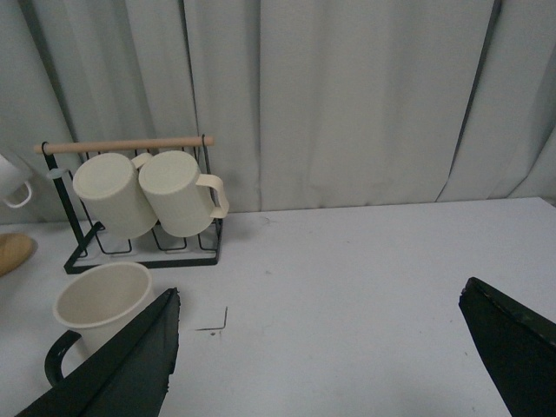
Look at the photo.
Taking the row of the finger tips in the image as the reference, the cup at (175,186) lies above it.
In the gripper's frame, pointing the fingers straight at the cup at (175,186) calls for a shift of 13 centimeters left and 11 centimeters down.
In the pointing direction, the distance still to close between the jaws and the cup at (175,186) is 30 centimeters.
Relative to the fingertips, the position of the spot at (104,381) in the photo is lower.
